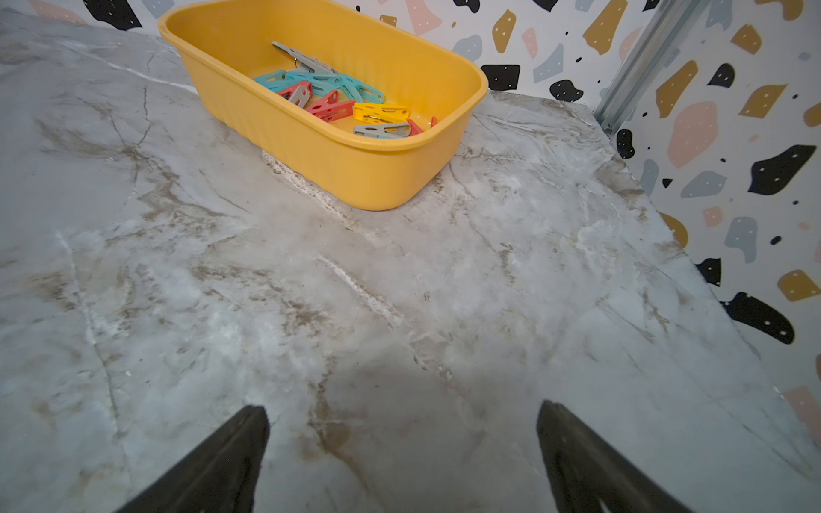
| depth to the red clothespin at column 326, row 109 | 0.268 metres |
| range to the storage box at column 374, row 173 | 0.182 metres |
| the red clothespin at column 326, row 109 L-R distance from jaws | left 0.075 metres |
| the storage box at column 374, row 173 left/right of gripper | left |
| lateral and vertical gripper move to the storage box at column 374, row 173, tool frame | left 0.021 metres, up 0.049 metres |
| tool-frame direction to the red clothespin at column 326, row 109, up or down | up |
